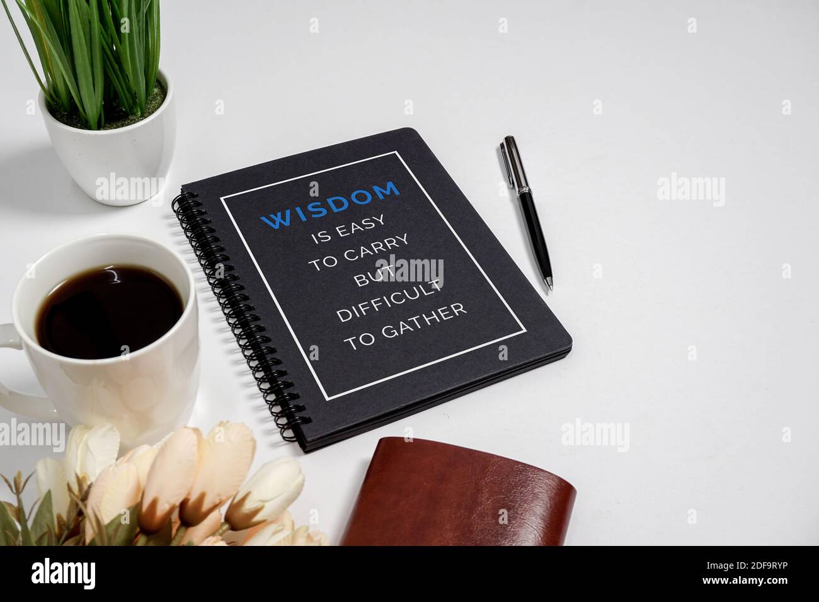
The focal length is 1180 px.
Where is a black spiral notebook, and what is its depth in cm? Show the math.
Pixel: (363, 285)
Edge pixels: (172, 206), (553, 360)
Size in pixels = √((553 - 172)² + (360 - 206)²) = 411 px
Physical size ≈ 24.6 cm
Distance from the camera = focal length · physical size / size in pixels = 1180 · 24.6 / 411 = 70.6 cm
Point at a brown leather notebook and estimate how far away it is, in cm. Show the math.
Pixel: (456, 499)
Edge pixels: (360, 494), (572, 504)
Size in pixels = √((572 - 360)² + (504 - 494)²) = 212 px
Physical size ≈ 11.0 cm
Distance from the camera = focal length · physical size / size in pixels = 1180 · 11.0 / 212 = 61.2 cm
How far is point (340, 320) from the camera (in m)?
0.686
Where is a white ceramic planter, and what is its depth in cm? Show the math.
Pixel: (118, 154)
Edge pixels: (60, 159), (174, 146)
Size in pixels = √((174 - 60)² + (159 - 146)²) = 115 px
Physical size ≈ 6.9 cm
Distance from the camera = focal length · physical size / size in pixels = 1180 · 6.9 / 115 = 70.8 cm
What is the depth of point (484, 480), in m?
0.609
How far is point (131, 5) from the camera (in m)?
0.675
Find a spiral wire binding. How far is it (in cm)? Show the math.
Pixel: (240, 313)
Edge pixels: (181, 193), (294, 439)
Size in pixels = √((294 - 181)² + (439 - 193)²) = 271 px
Physical size ≈ 15.8 cm
Distance from the camera = focal length · physical size / size in pixels = 1180 · 15.8 / 271 = 68.8 cm
